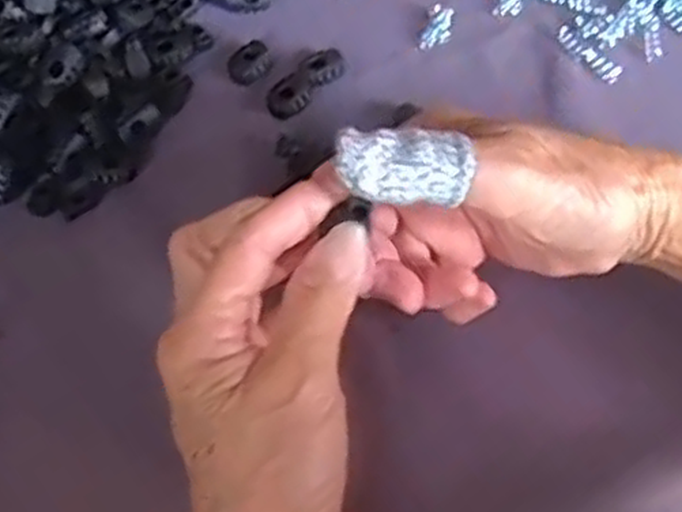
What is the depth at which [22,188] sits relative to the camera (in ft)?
1.241

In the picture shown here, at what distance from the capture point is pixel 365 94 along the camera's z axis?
40.8 cm

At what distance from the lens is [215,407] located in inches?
10.43

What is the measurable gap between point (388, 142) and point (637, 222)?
0.306 feet

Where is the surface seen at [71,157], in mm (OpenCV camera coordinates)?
(-117, -43, 381)

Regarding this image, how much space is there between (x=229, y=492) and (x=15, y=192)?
18.8 cm

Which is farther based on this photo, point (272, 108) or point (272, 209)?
point (272, 108)

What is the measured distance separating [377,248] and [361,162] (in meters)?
0.074

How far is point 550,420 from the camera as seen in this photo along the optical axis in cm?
35.4

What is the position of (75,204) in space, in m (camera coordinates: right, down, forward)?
(-0.115, -0.022, 0.378)

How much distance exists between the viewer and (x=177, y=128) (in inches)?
15.50

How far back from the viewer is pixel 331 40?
424mm

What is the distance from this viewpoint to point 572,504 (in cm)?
35.0

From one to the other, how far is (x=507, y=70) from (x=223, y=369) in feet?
0.745

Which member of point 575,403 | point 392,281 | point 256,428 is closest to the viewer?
point 256,428

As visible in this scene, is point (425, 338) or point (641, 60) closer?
point (425, 338)

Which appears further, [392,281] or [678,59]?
[678,59]

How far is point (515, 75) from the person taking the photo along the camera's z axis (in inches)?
16.41

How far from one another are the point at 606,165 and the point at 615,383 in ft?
0.356

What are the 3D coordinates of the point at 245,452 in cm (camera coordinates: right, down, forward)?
(-2.9, 5.9, 26.0)

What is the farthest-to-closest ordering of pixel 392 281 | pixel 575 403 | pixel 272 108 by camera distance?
pixel 272 108 > pixel 575 403 > pixel 392 281

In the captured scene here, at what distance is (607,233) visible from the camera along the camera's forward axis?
29.0 cm

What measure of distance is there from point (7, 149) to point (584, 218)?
24.5 cm
